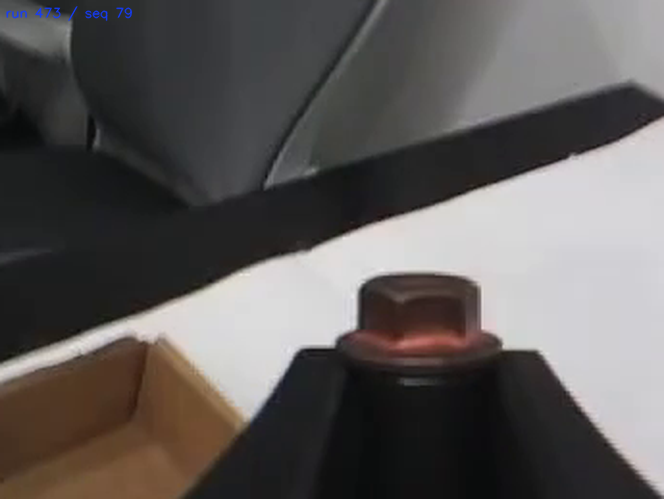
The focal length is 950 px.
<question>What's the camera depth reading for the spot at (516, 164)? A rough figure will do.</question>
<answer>Its depth is about 24in.</answer>
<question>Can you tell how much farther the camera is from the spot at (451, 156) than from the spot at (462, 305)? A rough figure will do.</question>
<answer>I'd say 19in.</answer>
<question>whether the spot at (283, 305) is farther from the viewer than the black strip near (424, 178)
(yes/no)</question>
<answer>No</answer>
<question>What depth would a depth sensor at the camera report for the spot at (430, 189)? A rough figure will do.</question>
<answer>It's about 22in away.</answer>
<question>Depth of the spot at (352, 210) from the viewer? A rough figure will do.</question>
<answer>Roughly 21in from the viewpoint.</answer>
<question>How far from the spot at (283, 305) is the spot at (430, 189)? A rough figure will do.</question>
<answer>roughly 6in</answer>
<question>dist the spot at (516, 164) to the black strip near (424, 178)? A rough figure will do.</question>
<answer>They're about 3in apart.</answer>
